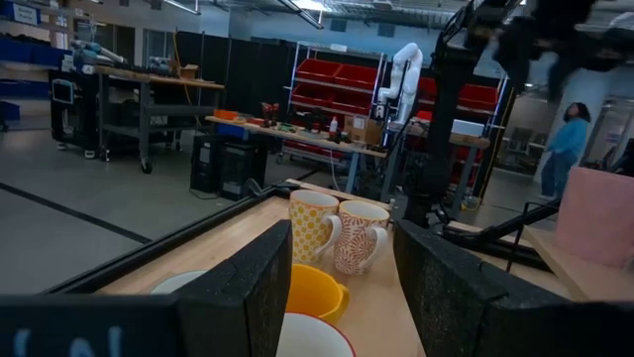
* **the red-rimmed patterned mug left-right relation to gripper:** Right.
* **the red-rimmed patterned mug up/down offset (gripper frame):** Down 8 inches.
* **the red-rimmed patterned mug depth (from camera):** 20 inches.
